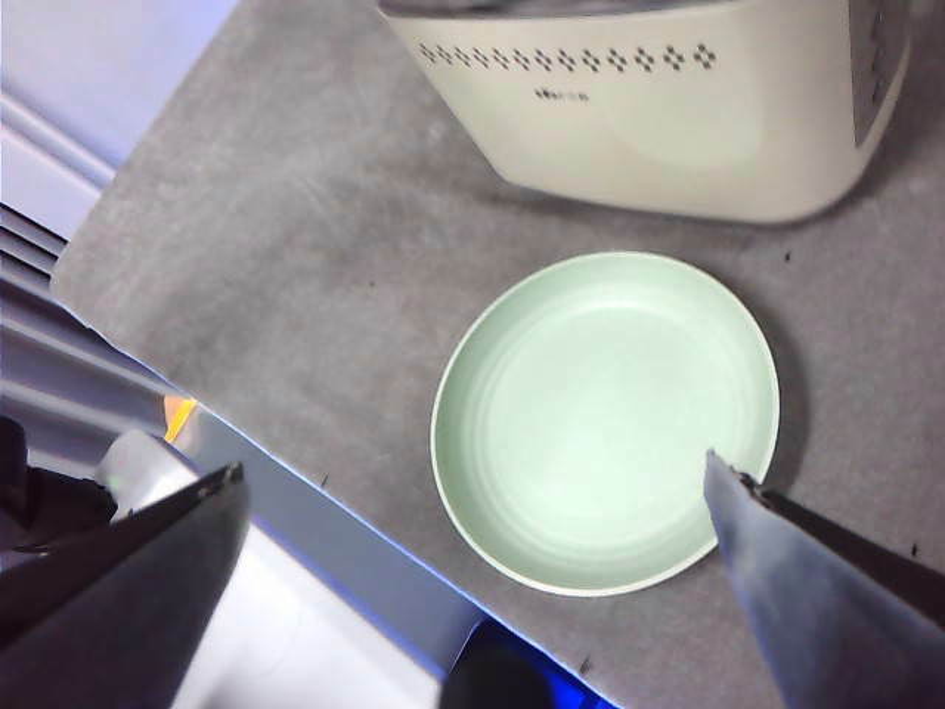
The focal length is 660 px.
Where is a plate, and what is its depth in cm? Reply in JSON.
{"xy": [488, 331], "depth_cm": 43.1}
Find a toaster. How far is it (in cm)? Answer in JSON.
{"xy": [665, 104], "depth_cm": 31.3}
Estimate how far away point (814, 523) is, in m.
0.105
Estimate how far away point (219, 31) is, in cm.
84.9
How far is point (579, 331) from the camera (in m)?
0.420
